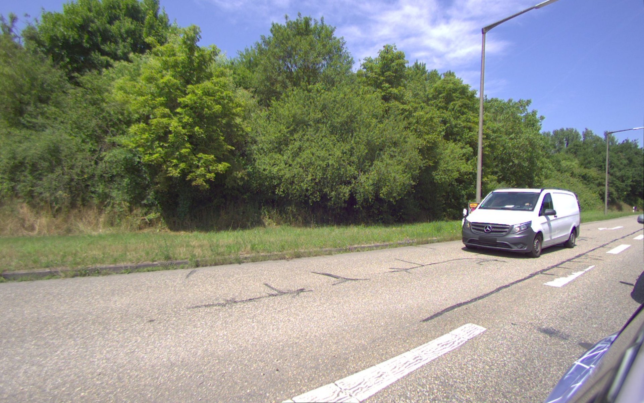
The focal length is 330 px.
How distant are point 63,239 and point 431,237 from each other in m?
11.2

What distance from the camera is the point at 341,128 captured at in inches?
595

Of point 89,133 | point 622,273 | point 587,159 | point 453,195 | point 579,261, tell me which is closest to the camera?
point 622,273

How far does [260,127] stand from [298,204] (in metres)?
3.90

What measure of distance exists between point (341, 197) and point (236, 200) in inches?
186

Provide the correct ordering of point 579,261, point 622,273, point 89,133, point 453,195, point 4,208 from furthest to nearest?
point 453,195 → point 89,133 → point 4,208 → point 579,261 → point 622,273

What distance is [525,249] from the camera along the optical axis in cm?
856

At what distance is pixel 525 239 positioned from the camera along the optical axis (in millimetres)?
8465

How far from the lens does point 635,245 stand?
11087 mm

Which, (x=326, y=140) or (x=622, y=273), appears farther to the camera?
(x=326, y=140)

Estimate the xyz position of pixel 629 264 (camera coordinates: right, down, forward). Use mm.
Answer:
(7340, 1521, 7837)

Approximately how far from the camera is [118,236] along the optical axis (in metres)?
9.91

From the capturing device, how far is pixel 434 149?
21005 mm

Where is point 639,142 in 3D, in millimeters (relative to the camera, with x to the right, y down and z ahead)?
(63496, -10407, 65649)

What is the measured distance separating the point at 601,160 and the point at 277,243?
227 ft

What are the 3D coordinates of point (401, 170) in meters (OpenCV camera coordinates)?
(3.41, -1.05, 13.53)

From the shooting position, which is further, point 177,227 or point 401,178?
point 401,178

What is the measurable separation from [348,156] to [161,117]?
7.99 m

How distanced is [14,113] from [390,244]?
52.4ft

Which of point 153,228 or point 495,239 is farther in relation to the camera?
point 153,228

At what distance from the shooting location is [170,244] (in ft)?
26.2

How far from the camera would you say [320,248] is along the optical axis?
850 cm

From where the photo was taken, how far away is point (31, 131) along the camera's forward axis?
13.5 meters
